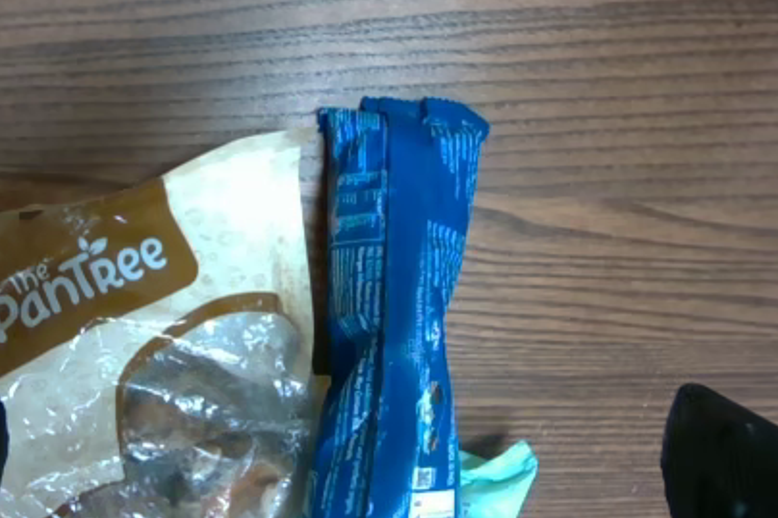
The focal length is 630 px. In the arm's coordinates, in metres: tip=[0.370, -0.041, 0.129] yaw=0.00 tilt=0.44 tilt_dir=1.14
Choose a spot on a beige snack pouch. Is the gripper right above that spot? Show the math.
Beige snack pouch: at (116, 303)
Where the gripper would land: (259, 284)
Offset right in the image ≈ -0.043 m
Offset up in the image ≈ -0.003 m
Image right, in the arm's axes = (cos(yaw), sin(yaw)) = (cos(0.00), sin(0.00)) = (1.000, 0.000)
Image up, in the arm's axes = (-sin(yaw), cos(yaw)) = (0.000, 1.000)
Move = offset right × image right + offset up × image up = -0.043 × (1.000, 0.000) + (-0.003) × (0.000, 1.000) = (-0.043, -0.003) m
Goal = tip + move = (0.370, -0.041) + (-0.043, -0.003) = (0.327, -0.044) m
Distance to move = √((-0.043)² + (-0.003)²) = 0.043 m
Lined up (within 0.02 m)? 0.043 ≥ 0.02, so no
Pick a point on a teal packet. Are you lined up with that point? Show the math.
Teal packet: at (497, 482)
Where the gripper would land: (259, 284)
Offset right in the image ≈ 0.090 m
Offset up in the image ≈ -0.081 m
Image right, in the arm's axes = (cos(yaw), sin(yaw)) = (cos(0.00), sin(0.00)) = (1.000, 0.000)
Image up, in the arm's axes = (-sin(yaw), cos(yaw)) = (0.000, 1.000)
Move = offset right × image right + offset up × image up = 0.090 × (1.000, 0.000) + (-0.081) × (0.000, 1.000) = (0.090, -0.081) m
Goal = tip + move = (0.370, -0.041) + (0.090, -0.081) = (0.460, -0.122) m
Distance to move = √(0.090² + (-0.081)²) = 0.121 m
Lined up (within 0.02 m)? 0.121 ≥ 0.02, so no
